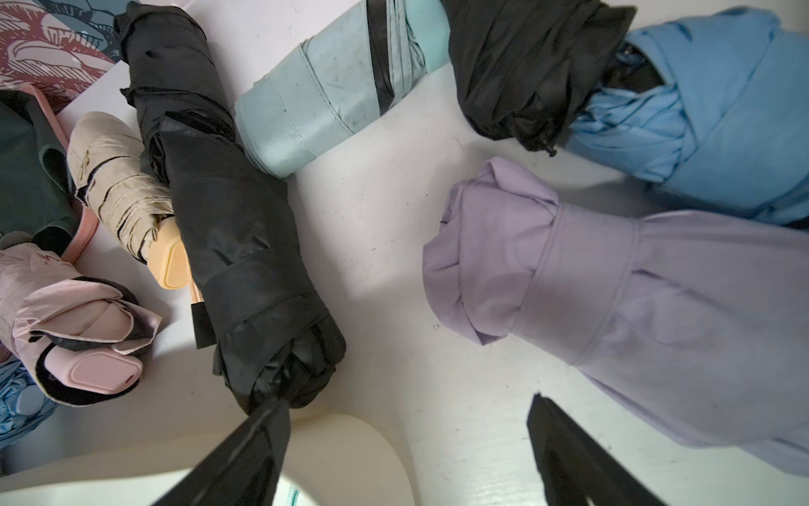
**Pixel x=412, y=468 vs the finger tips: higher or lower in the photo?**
Lower.

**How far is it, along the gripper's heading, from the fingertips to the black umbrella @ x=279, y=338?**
5.1 cm.

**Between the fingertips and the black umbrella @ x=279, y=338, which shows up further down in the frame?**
The fingertips.

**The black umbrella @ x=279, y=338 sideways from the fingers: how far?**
Left by 6.7 cm.

